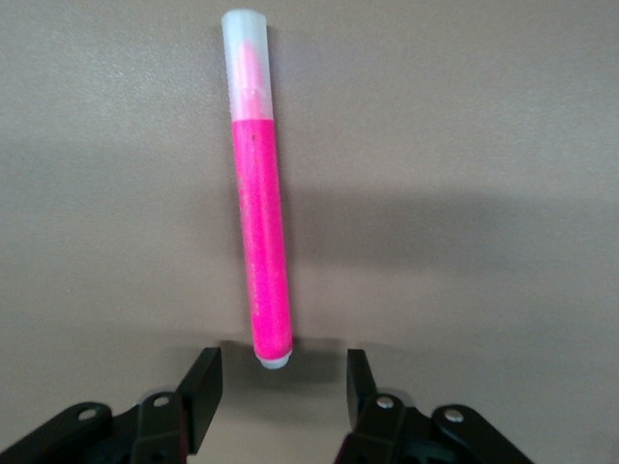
Q: Compute the lateral displacement of the magenta pen at (244,26) from the center of the fingertips. Give it in cm.
A: Around 1.2 cm to the left.
Q: Could you estimate how far the magenta pen at (244,26) is from the camera in cm?
A: 12.6 cm.
